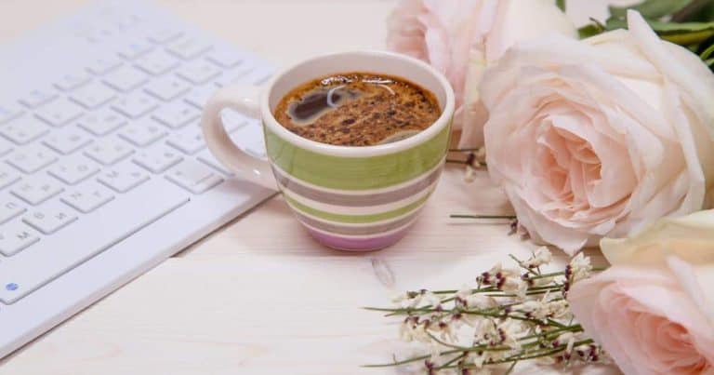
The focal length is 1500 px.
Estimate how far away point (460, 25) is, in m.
0.542
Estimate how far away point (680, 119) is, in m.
0.478
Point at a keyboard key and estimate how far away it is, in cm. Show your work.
Location: (193, 177)
Endpoints: (167, 173), (221, 181)
Apparent size = √((221 - 167)² + (181 - 173)²) = 55 px
True size ≈ 2.0 cm
Depth = focal length · true size / apparent size = 1500 · 2.0 / 55 = 54.5 cm
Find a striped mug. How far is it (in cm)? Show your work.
Location: (339, 172)
Endpoints: (202, 120), (436, 180)
Apparent size = √((436 - 202)² + (180 - 120)²) = 242 px
True size ≈ 8.2 cm
Depth = focal length · true size / apparent size = 1500 · 8.2 / 242 = 50.8 cm
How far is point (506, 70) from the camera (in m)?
0.513
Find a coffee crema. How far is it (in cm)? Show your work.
Location: (358, 109)
Endpoints: (274, 113), (440, 109)
Apparent size = √((440 - 274)² + (113 - 109)²) = 166 px
True size ≈ 5.8 cm
Depth = focal length · true size / apparent size = 1500 · 5.8 / 166 = 52.4 cm
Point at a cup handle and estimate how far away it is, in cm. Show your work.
Location: (224, 141)
Endpoints: (221, 88), (251, 181)
Apparent size = √((251 - 221)² + (181 - 88)²) = 98 px
True size ≈ 3.5 cm
Depth = focal length · true size / apparent size = 1500 · 3.5 / 98 = 53.6 cm
